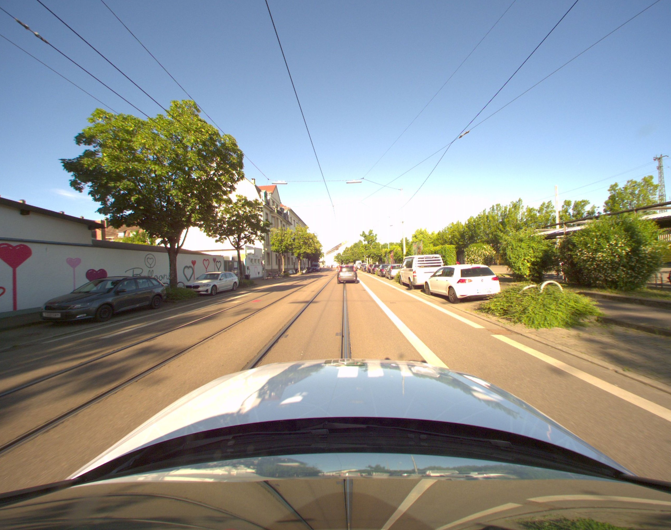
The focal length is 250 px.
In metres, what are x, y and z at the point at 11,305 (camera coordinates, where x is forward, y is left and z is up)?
(9.40, 11.63, -1.44)

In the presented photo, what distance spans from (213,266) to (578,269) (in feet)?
81.5

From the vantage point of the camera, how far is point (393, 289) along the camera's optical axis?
15.4m

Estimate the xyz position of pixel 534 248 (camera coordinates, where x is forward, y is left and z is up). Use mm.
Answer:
(10880, -8708, 724)

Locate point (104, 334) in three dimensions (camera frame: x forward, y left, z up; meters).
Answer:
(6.86, 6.09, -1.82)

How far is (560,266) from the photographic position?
9.40m

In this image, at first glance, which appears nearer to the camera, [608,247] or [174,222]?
[608,247]

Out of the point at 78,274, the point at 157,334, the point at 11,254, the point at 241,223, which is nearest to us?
the point at 157,334

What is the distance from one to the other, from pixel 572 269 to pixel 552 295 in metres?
4.42

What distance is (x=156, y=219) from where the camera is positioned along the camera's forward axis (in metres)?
12.9

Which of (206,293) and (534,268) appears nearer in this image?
(534,268)

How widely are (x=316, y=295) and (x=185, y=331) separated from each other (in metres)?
7.30

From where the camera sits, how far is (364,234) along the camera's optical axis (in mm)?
48296

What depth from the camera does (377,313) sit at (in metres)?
7.88

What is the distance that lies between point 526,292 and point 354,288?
10.4m

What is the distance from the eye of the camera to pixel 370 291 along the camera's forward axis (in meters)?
14.0

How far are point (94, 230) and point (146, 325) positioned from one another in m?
8.71

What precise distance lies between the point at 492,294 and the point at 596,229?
4.34 meters

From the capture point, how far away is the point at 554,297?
6.16 meters

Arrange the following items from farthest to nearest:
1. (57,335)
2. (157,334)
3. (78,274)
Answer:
(78,274)
(57,335)
(157,334)

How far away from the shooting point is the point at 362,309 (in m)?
8.41

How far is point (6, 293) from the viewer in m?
9.35

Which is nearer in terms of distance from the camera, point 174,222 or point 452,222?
point 174,222
